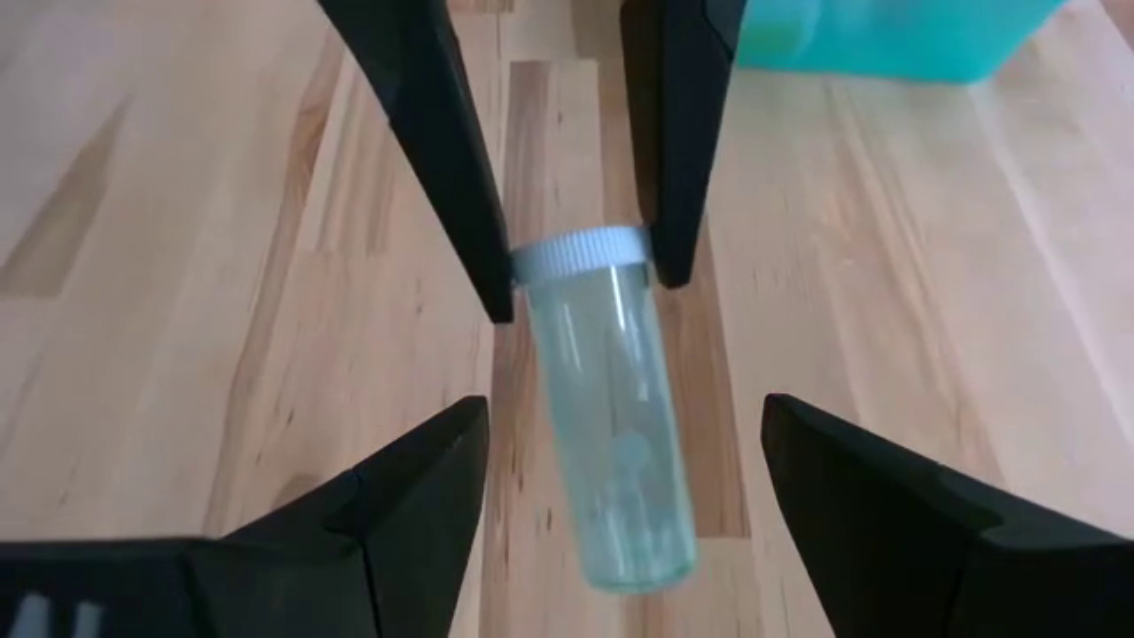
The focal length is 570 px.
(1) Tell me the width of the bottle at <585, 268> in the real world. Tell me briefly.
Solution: Around 0.022 m, I'd say.
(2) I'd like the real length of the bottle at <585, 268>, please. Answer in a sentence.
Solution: I'd say 0.062 m.
